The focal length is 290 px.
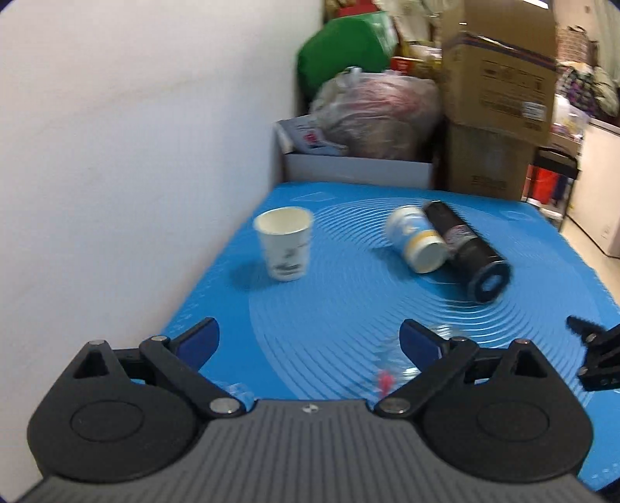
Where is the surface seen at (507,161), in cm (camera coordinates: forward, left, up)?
(61.8, -52.4, 24.5)

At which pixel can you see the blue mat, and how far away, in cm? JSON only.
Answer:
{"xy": [329, 317], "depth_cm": 32.4}

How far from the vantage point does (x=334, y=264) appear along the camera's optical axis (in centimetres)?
41.2

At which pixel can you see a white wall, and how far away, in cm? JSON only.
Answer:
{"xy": [136, 155], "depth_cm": 26.5}

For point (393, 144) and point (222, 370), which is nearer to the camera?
point (222, 370)

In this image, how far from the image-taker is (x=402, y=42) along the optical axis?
1.012m

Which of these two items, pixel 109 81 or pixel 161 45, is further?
pixel 161 45

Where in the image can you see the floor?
[593,248]

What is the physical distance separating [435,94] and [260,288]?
0.718m

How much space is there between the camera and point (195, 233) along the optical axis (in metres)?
0.400

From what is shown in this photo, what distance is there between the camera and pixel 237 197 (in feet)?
1.723

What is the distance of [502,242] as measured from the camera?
451mm

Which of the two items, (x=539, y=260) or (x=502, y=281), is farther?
(x=539, y=260)

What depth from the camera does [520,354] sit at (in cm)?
7.8

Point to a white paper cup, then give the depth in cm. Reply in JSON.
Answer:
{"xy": [286, 243], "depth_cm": 34.5}

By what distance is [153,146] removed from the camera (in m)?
0.290

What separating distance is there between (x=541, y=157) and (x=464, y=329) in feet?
2.265

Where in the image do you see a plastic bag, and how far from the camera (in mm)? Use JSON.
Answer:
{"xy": [380, 108], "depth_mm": 664}

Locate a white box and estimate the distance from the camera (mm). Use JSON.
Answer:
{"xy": [357, 168], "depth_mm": 684}

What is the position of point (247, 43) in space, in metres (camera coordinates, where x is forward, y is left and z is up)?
(0.458, 0.126, 0.420)

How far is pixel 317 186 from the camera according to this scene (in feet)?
2.260

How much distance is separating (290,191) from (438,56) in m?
0.840

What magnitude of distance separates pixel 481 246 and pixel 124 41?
0.484 metres
